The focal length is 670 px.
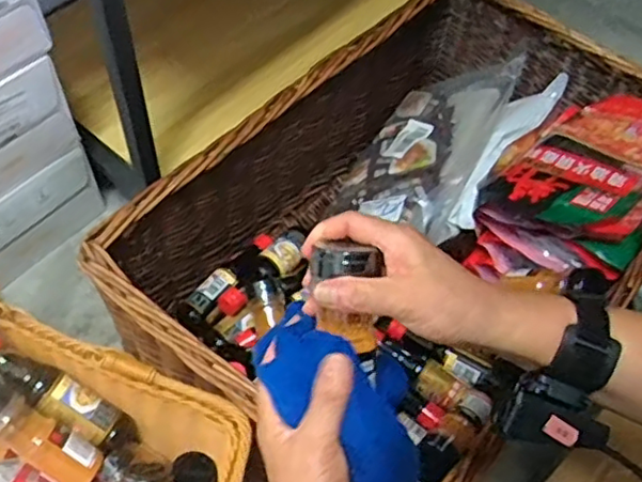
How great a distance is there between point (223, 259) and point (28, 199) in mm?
273

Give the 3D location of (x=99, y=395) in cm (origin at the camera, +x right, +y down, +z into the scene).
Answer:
(-23.1, 16.2, 68.6)

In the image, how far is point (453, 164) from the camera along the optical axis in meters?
0.955

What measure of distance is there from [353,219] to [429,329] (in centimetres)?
8.9

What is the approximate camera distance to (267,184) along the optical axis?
3.018ft

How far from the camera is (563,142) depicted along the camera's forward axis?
2.890 feet

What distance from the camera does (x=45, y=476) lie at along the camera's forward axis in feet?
2.035

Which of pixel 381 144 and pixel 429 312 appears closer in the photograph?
pixel 429 312

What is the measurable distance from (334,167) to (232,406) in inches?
20.20

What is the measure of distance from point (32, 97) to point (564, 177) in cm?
64.5

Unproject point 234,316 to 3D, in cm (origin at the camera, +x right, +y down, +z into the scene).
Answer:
(-11.4, 10.0, 87.3)

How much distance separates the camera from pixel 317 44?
1.356 m

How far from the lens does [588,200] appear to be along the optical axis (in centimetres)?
77.7

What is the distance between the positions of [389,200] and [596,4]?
70.8cm

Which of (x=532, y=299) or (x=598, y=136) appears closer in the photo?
(x=532, y=299)

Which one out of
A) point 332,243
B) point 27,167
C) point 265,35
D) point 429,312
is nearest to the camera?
point 429,312

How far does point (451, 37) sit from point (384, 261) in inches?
27.97

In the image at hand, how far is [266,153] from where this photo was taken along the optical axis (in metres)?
0.867

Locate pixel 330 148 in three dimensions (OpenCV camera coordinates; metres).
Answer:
(0.014, -0.140, 1.018)

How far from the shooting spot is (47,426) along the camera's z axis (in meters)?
0.627

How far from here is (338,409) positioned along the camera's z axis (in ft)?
1.307

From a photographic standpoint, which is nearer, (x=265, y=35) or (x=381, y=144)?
(x=381, y=144)

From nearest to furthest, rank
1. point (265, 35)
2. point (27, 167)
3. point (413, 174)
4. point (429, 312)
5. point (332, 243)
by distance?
point (429, 312)
point (332, 243)
point (27, 167)
point (413, 174)
point (265, 35)
